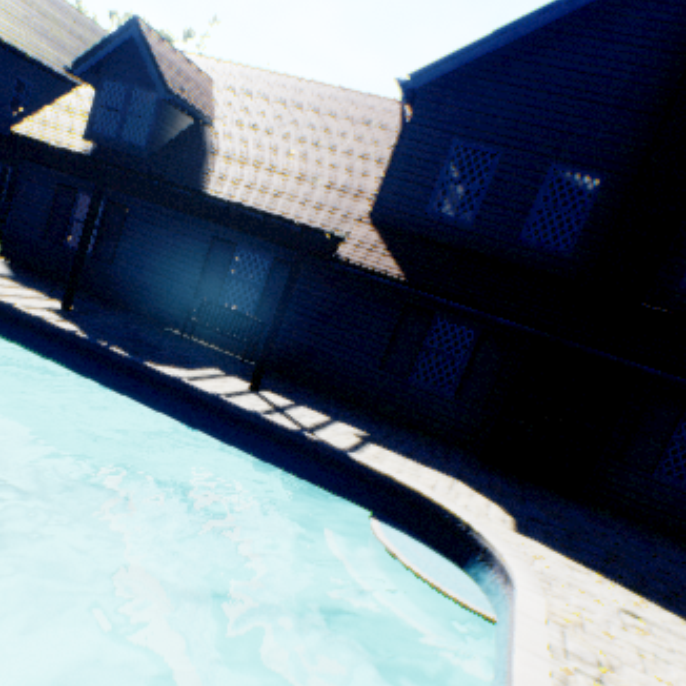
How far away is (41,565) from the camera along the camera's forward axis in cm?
864

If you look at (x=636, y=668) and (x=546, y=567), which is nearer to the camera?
(x=636, y=668)

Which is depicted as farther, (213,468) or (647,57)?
(647,57)

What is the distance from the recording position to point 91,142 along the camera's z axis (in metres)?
17.8

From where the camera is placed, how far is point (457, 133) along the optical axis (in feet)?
50.7

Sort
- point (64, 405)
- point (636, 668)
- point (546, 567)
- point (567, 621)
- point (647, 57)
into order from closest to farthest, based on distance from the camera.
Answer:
point (636, 668), point (567, 621), point (546, 567), point (64, 405), point (647, 57)

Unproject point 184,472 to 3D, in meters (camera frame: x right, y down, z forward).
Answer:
(-2.86, 2.31, 11.48)

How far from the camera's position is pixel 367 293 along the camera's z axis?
52.1 feet

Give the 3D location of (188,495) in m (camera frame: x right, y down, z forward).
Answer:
(-2.78, 2.72, 11.46)

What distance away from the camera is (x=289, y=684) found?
725 centimetres

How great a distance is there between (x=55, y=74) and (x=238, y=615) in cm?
2712

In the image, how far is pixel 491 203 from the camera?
50.2 feet

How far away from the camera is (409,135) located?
15.7 meters

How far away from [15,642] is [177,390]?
17.5ft

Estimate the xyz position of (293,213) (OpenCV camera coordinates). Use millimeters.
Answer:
(-1312, -2994, 16245)

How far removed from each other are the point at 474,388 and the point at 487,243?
3073mm

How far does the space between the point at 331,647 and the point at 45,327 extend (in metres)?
8.09

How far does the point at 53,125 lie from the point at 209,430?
39.1 feet

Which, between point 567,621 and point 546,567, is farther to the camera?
point 546,567

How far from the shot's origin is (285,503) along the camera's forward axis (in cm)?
1105

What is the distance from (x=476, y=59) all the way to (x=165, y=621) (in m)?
12.5

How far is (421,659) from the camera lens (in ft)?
26.4

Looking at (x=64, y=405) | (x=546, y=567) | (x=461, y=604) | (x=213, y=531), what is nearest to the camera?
(x=461, y=604)
